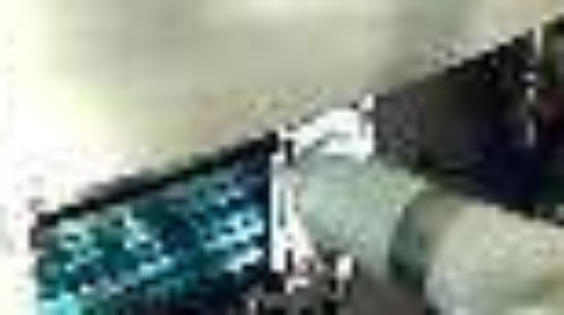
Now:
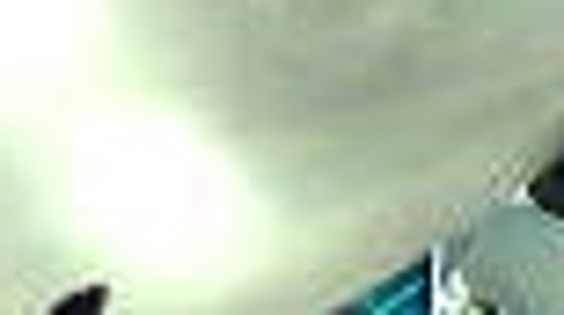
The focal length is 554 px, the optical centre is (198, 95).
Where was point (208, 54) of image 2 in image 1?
out of view
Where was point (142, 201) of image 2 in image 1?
out of view
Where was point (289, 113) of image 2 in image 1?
out of view
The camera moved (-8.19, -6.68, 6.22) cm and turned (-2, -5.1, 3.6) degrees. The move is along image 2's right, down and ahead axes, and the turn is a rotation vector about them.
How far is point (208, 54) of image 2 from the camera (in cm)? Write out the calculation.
Match in image 1: out of view, so can't triangulate
Estimated depth: about 18.4 cm
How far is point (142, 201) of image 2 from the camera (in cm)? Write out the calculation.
Match in image 1: out of view, so can't triangulate
Estimated depth: about 18.5 cm
